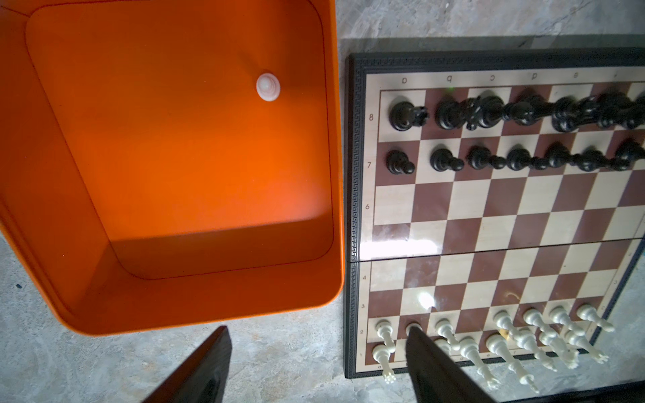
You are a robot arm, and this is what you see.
The side-to-side move that centers the gripper on the orange tray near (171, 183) is 10.9 cm to the left.
Aligning the TCP with the board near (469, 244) requires a shift to the right.
As shown by the wrist cam, the gripper reaches the orange tray in aim by moving up.
Aligning the TCP with the white pawn near (583, 312) requires a shift to the right.
Ignoring sideways offset, the white pawn near (583, 312) is ahead of the fingertips along the gripper's axis by 9.7 cm.
The forward offset of the board from the gripper's fingertips along the gripper's pointing direction is 10.0 cm.
In the gripper's forward direction, the gap from the tips to the orange tray measures 10.1 cm.
